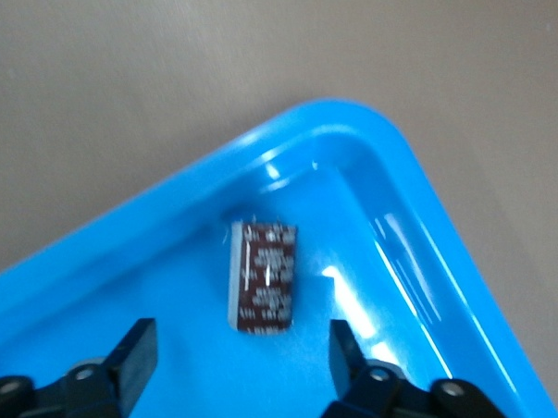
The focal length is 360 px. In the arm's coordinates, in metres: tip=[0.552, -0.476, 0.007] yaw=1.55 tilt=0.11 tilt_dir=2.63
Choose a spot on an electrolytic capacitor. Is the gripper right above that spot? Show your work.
Electrolytic capacitor: pixel (265, 276)
Going straight down, the gripper lands at: (242, 337)
Gap right in the image ≈ 0.010 m
Gap up in the image ≈ 0.034 m
Image right, in the arm's axes = (cos(yaw), sin(yaw)) = (cos(1.55), sin(1.55)) = (0.021, 1.000)
Image up, in the arm's axes = (-sin(yaw), cos(yaw)) = (-1.000, 0.021)
Move = gap right * image right + gap up * image up = 0.010 * (0.021, 1.000) + 0.034 * (-1.000, 0.021) = (-0.034, 0.011) m
New position = tip + move = (0.552, -0.476) + (-0.034, 0.011) = (0.518, -0.465) m
Distance to move = sqrt((-0.034)^2 + 0.011^2) = 0.036 m
Lined up (within 0.02 m)? 0.036 >= 0.02, so no
